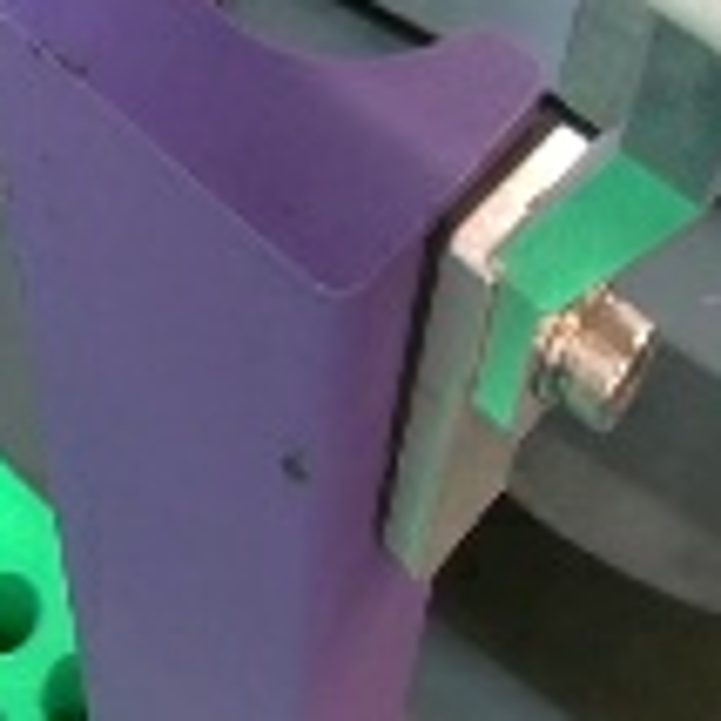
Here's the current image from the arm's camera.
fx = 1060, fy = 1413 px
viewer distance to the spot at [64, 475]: 176 mm.
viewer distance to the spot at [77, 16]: 126 mm.
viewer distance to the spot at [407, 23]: 555 mm.
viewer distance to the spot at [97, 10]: 126 mm.
